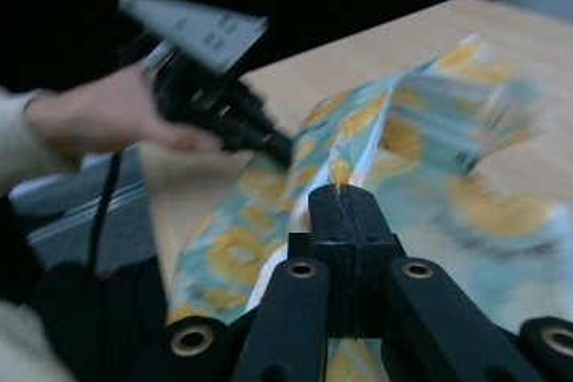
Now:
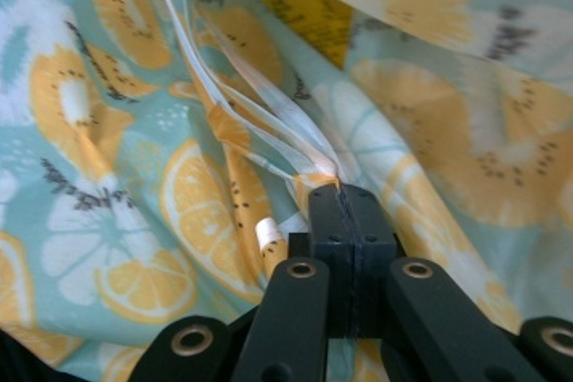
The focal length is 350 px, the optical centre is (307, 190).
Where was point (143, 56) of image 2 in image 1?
hidden
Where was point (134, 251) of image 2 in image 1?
out of view
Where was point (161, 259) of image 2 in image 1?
out of view
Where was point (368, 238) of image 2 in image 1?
on the gripper
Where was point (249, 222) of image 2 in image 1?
out of view
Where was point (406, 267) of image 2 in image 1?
on the gripper
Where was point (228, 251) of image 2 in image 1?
out of view
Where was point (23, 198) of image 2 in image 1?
out of view
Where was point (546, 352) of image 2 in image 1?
on the gripper
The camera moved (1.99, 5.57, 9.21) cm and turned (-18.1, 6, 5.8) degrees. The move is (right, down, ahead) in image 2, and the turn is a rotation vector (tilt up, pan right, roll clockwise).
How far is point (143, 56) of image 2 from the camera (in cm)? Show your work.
Same point in image 1: hidden, so can't triangulate
Estimated depth ≈ 14.0 cm
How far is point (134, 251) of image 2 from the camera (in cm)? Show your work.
Same point in image 1: out of view, so can't triangulate
Estimated depth ≈ 10.3 cm
